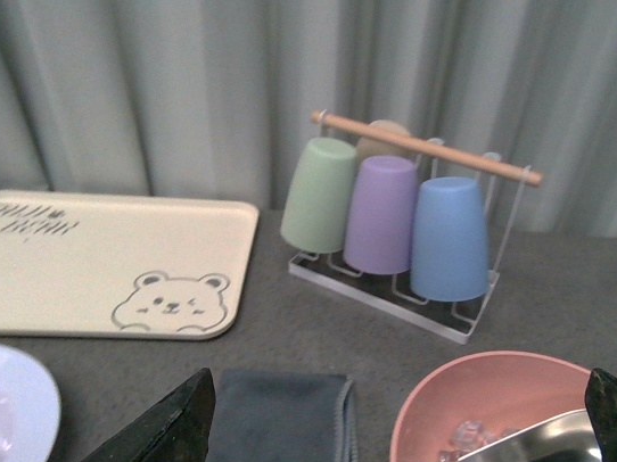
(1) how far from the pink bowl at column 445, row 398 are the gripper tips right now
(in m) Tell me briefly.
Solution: 0.242 meters in a straight line.
